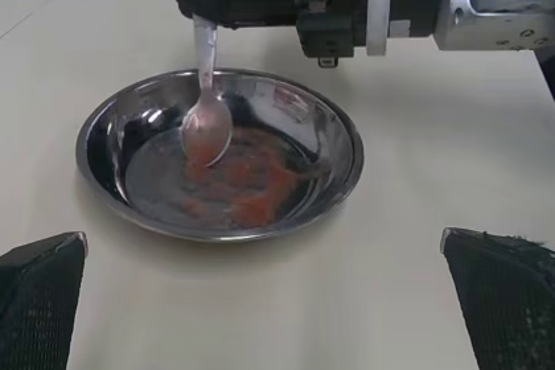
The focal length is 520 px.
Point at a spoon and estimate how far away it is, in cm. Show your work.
Location: (206, 124)
Edge pixels: (206, 20), (206, 165)
Size in pixels = 165 - 20 = 145 px
Actual size ≈ 8.1 cm
Depth = focal length × actual size / size in pixels = 520 × 8.1 / 145 = 29.0 cm
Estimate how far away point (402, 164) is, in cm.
28.2
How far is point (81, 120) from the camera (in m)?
0.307
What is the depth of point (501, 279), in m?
0.082
